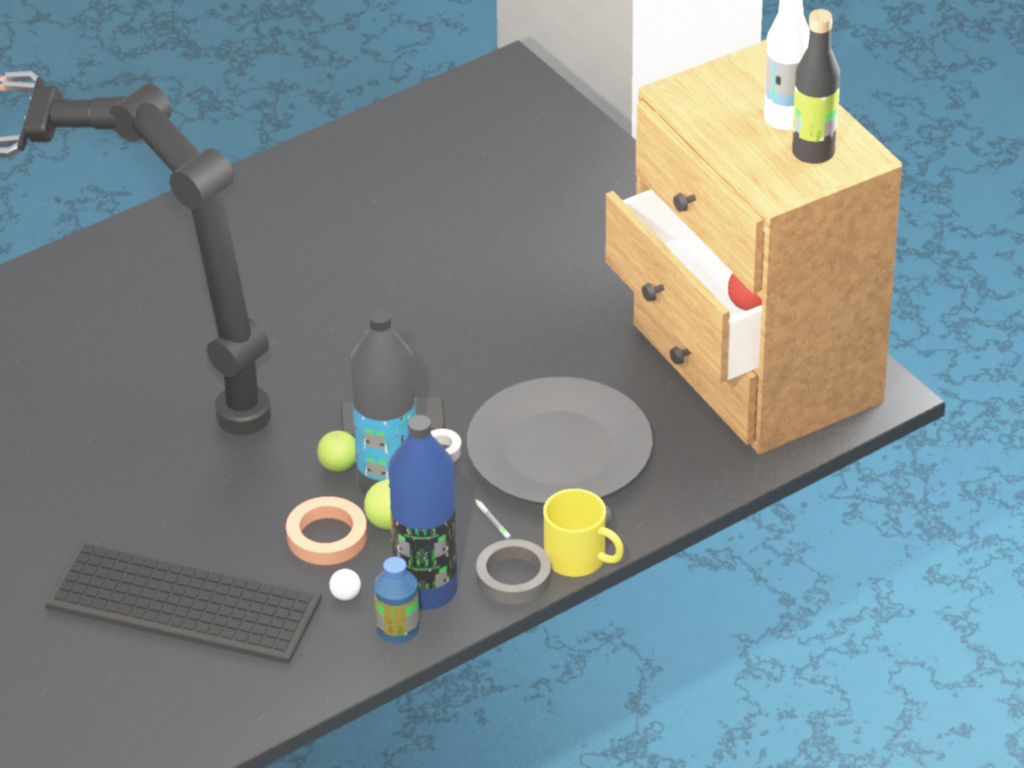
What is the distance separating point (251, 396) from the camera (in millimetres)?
5333

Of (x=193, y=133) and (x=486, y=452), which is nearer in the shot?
(x=486, y=452)

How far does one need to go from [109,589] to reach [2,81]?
81.4 cm

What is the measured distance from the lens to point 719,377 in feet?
17.041

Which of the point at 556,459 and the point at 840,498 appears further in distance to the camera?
the point at 840,498

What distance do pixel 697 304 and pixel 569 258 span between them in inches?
19.97

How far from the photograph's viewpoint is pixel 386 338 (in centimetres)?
508.5

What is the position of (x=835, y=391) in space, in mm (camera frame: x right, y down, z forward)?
(465, 11, 5322)

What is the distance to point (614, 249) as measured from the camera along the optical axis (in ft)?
17.564

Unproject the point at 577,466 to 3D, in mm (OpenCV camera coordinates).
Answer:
(94, 118, 5296)

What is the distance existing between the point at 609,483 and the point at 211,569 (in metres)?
0.580

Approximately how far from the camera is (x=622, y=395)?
5382 millimetres

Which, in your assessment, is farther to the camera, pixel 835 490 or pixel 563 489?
pixel 835 490

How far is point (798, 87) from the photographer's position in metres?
5.036

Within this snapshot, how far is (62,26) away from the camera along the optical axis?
7.357 m

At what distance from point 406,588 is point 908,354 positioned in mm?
1852

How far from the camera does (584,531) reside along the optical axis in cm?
508.2
